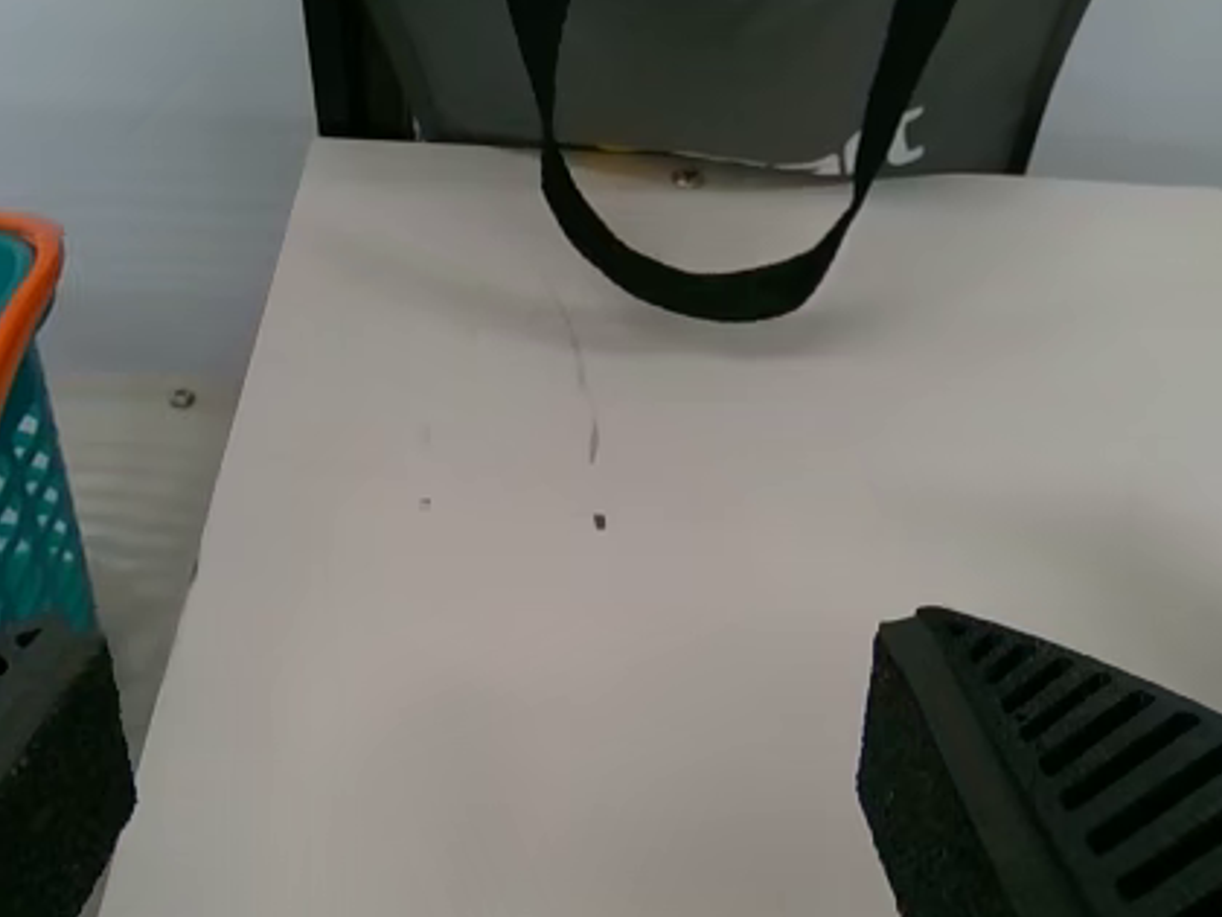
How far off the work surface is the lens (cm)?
It's 28.5 cm up.

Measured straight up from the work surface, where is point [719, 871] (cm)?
It's 0.0 cm up.

